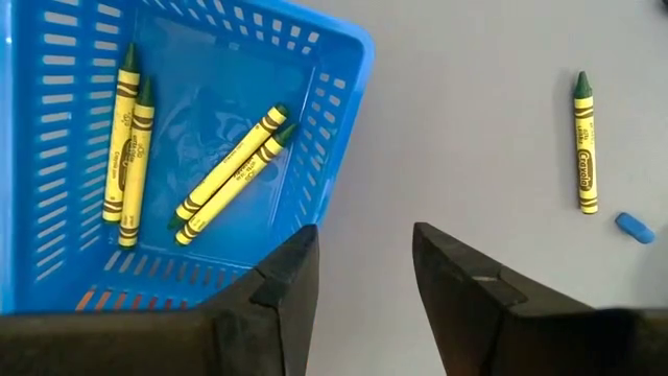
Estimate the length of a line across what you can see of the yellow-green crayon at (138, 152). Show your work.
Physical size ≈ 9.0 cm
Edge pixels: (126, 247), (148, 78)
Size in the image = sqrt((148 - 126)^2 + (247 - 78)^2) = 170 px
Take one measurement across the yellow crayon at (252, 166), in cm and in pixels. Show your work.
Physical size ≈ 9.1 cm
Edge pixels: (177, 242), (295, 124)
Size in the image = sqrt((295 - 177)^2 + (242 - 124)^2) = 167 px
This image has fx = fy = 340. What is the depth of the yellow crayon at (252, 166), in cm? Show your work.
Depth = focal length * physical size / size in the image = 340 * 9.1 / 167 = 18.5 cm
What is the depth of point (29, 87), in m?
0.113
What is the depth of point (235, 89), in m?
0.168
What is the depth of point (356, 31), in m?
0.115
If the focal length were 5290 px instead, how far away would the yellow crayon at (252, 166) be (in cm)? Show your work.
Depth = focal length * physical size / size in the image = 5290 * 9.1 / 167 = 288.3 cm
